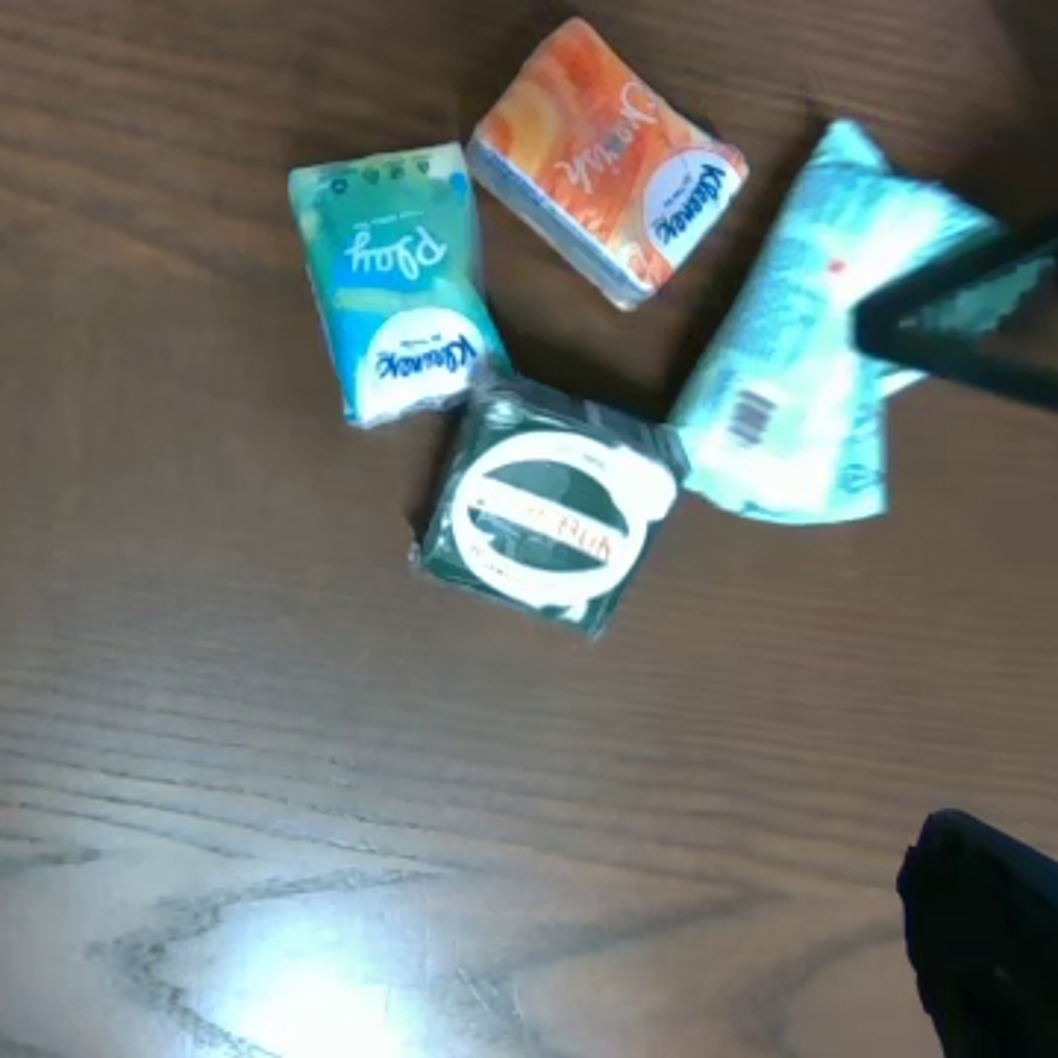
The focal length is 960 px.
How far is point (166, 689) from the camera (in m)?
0.299
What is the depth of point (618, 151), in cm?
28.5
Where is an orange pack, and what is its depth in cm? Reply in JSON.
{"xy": [621, 180], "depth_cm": 28.5}
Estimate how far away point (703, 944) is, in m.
0.322
